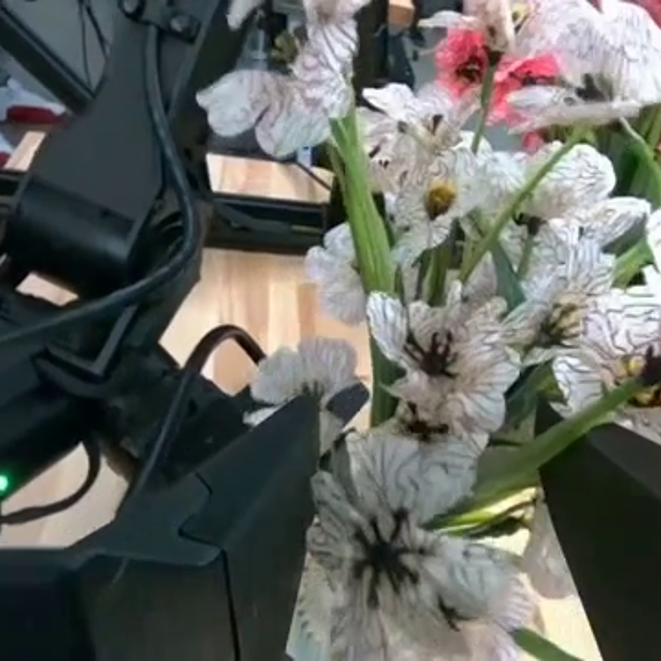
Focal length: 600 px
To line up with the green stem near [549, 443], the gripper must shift right.
